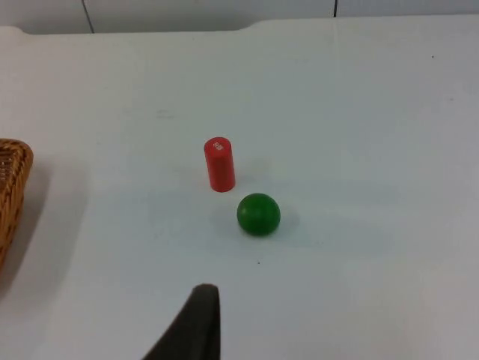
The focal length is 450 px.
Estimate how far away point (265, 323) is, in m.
0.407
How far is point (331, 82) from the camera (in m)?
0.625
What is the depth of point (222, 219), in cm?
48.5
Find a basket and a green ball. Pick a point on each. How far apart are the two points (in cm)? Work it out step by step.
Basket: pixel (16, 153), depth: about 48.8 cm
Green ball: pixel (258, 214), depth: about 44.4 cm
Offset in the image plane: about 26.3 cm
Depth offset = 48.8 - 44.4 = 4.4 cm
Distance = sqrt(offset in the image plane^2 + depth offset^2) = sqrt(26.3^2 + 4.4^2) = 26.7 cm
